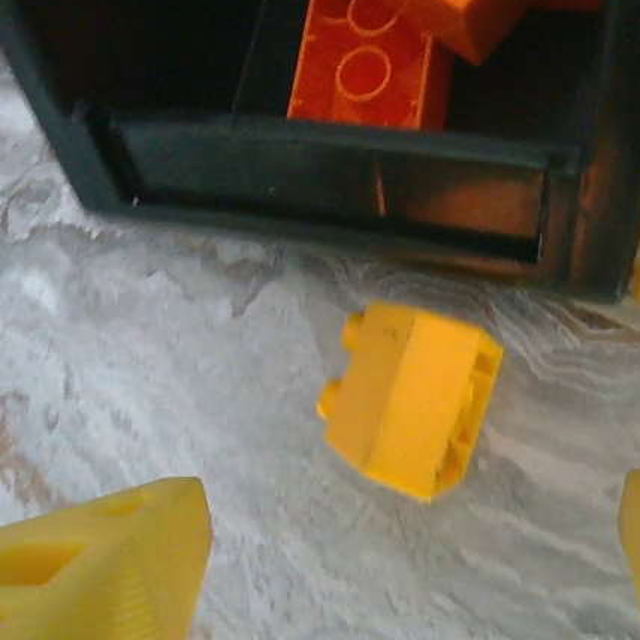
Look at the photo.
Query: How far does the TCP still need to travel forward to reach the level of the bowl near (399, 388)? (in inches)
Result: no bowl visible
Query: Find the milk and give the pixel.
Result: not in view
Query: Is a black bin in the frame?
Result: yes
